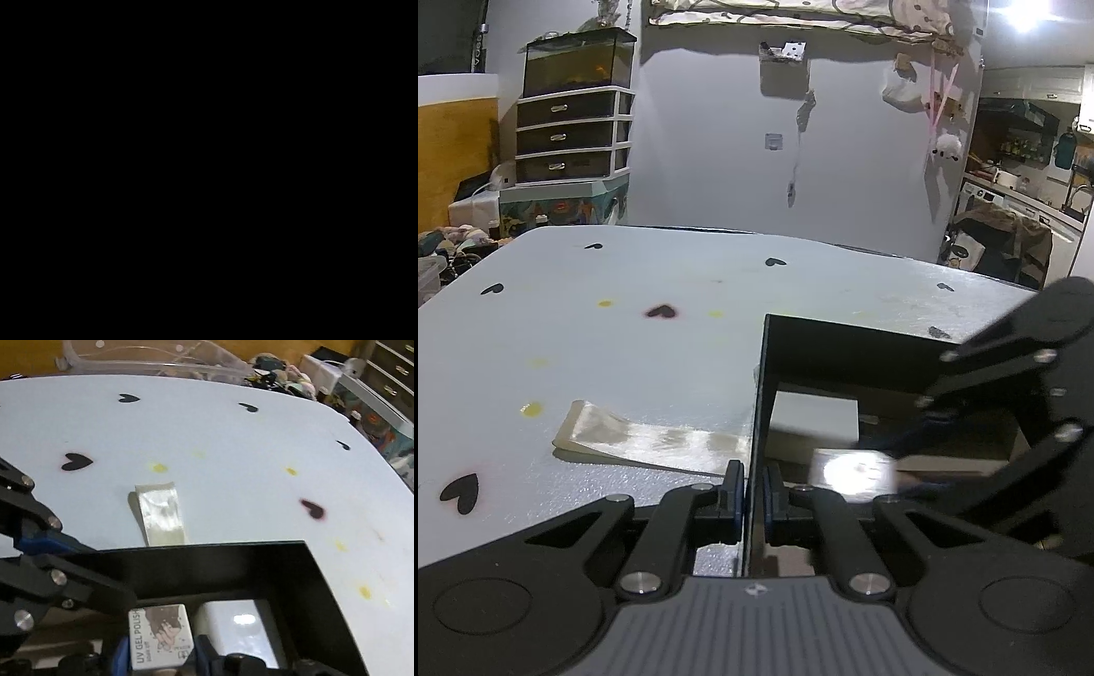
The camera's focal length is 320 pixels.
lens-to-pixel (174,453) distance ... 33 centimetres.
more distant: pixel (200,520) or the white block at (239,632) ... Pixel (200,520).
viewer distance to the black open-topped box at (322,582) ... 16 centimetres.
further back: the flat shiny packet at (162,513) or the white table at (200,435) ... The white table.
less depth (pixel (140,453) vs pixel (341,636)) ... Pixel (341,636).
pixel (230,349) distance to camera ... 108 centimetres.
